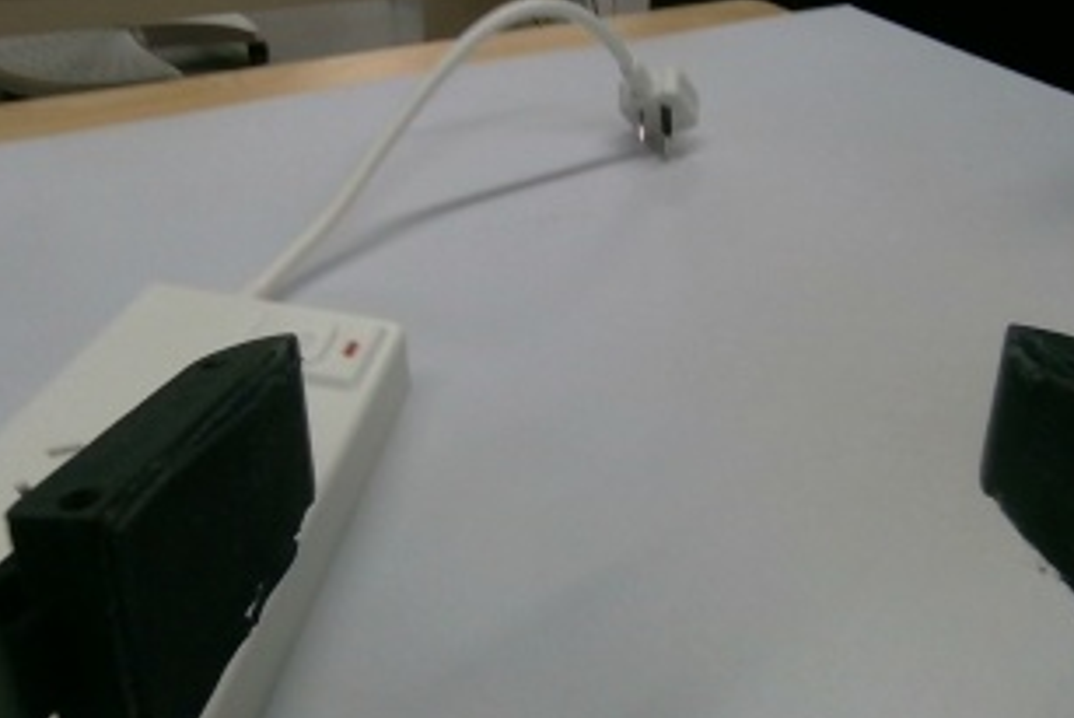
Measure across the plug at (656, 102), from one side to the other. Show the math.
True span ≈ 3.2 cm
Edges: (638, 124), (682, 74)
Span in the image = √((682 − 638)² + (124 − 74)²) = 67 px
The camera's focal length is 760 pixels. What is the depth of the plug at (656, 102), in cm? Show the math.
Depth = focal length × true span / span in the image = 760 × 3.2 / 67 = 36.3 cm
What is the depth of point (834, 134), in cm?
44.2
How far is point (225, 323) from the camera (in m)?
0.230
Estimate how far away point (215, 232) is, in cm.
30.9
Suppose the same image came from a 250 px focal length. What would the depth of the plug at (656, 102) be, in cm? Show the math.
Depth = focal length × true span / span in the image = 250 × 3.2 / 67 = 11.9 cm
